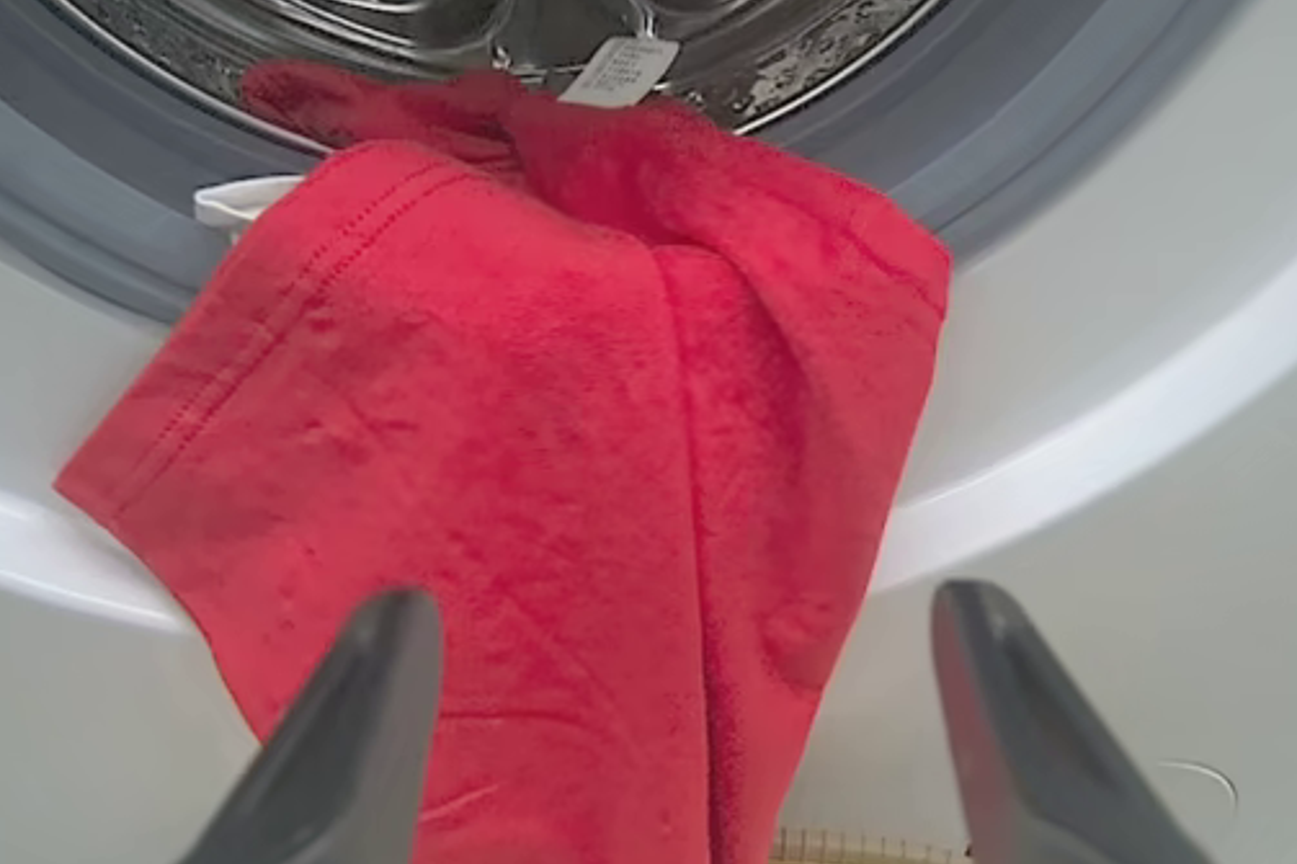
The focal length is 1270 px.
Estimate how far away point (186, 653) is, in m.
0.296
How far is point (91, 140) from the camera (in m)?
0.241
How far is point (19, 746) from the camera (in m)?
0.311
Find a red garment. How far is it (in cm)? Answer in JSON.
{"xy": [532, 390], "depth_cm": 22.7}
